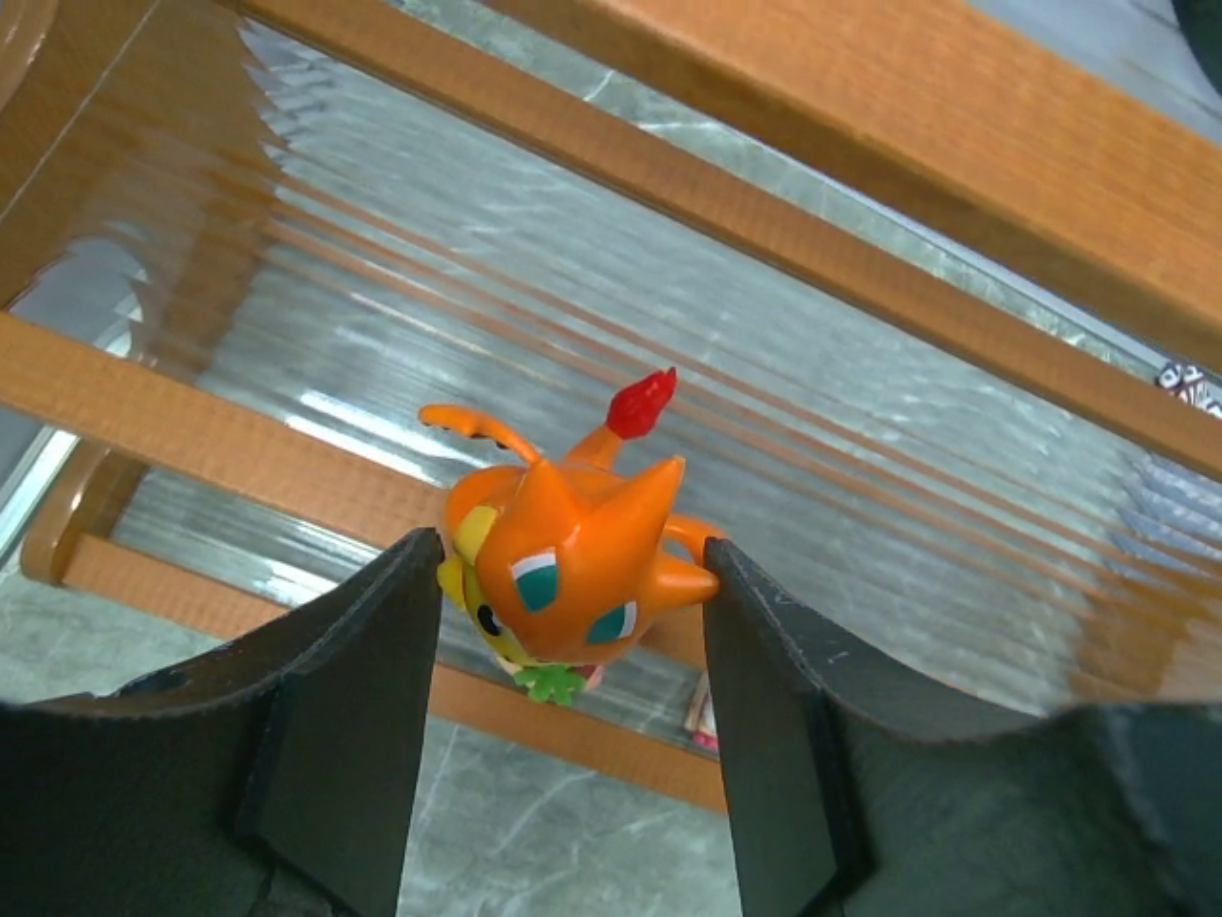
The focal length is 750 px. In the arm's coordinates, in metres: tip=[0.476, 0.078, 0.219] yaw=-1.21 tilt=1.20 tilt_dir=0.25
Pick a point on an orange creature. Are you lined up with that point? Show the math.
Orange creature: at (573, 545)
Spot straight below the gripper: (578, 552)
Offset right in the image ≈ -0.005 m
Offset up in the image ≈ -0.002 m
Image right, in the arm's axes = (cos(yaw), sin(yaw)) = (cos(-1.21), sin(-1.21)) = (0.353, -0.936)
Image up, in the arm's axes = (-sin(yaw), cos(yaw)) = (0.936, 0.353)
Move = offset right · image right + offset up · image up = -0.005 · (0.353, -0.936) + (-0.002) · (0.936, 0.353) = (-0.004, 0.004) m
Goal = tip + move = (0.476, 0.078) + (-0.004, 0.004) = (0.472, 0.082) m
Length of the move = √((-0.004)² + 0.004²) = 0.006 m
Lined up (within 0.02 m)? 0.006 < 0.02, so yes
